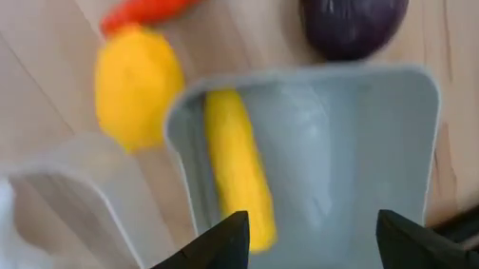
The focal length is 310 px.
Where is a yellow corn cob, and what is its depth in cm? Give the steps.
Pixel: (244, 193)
Opposite edges: (215, 176), (261, 166)
Size in the image = sqrt((261 - 215)^2 + (176 - 166)^2) = 47 px
Real size ≈ 3.1 cm
Depth = focal length * real size / size in the image = 310 * 3.1 / 47 = 20.4 cm
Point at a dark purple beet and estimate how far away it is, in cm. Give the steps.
Pixel: (350, 27)
Opposite edges: (304, 30), (396, 30)
Size in the image = 396 - 304 = 92 px
Real size ≈ 5.1 cm
Depth = focal length * real size / size in the image = 310 * 5.1 / 92 = 17.2 cm
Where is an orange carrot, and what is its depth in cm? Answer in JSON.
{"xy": [143, 14], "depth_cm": 16.4}
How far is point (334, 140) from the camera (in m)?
0.24
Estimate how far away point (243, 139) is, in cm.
19.4
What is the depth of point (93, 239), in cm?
22.6
